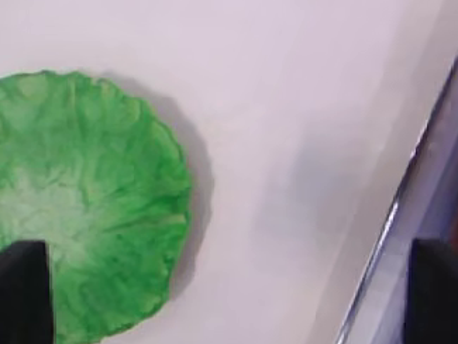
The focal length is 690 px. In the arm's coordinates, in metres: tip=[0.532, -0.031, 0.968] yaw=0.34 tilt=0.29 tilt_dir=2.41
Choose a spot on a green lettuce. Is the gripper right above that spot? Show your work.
Green lettuce: at (58, 158)
Spot straight below the gripper: (284, 150)
Gap right in the picture ≈ -0.094 m
Gap up in the picture ≈ -0.003 m
Picture right, in the arm's axes = (cos(yaw), sin(yaw)) = (cos(0.34), sin(0.34)) = (0.943, 0.333)
Picture up, in the arm's axes = (-sin(yaw), cos(yaw)) = (-0.333, 0.943)
Move = gap right × picture right + gap up × picture up = -0.094 × (0.943, 0.333) + (-0.003) × (-0.333, 0.943) = (-0.088, -0.034) m
Goal = tip + move = (0.532, -0.031) + (-0.088, -0.034) = (0.444, -0.065) m
Distance to move = √((-0.088)² + (-0.034)²) = 0.094 m
Lined up (within 0.02 m)? 0.094 ≥ 0.02, so no
